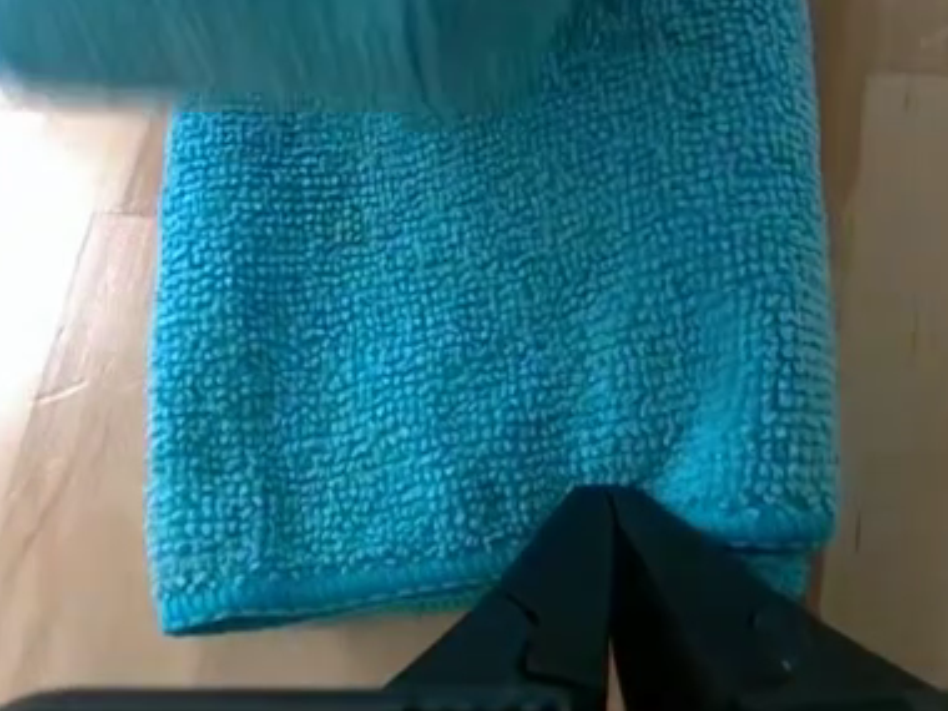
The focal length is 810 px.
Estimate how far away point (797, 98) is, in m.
0.115
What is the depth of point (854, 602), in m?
0.104
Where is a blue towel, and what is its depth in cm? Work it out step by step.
Location: (495, 303)
Edges: (157, 301), (824, 252)
Size in pixels = √((824 − 157)² + (301 − 252)²) = 669 px
Real size ≈ 9.7 cm
Distance from the camera = focal length × real size / size in pixels = 810 × 9.7 / 669 = 11.7 cm
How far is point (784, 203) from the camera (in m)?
0.111
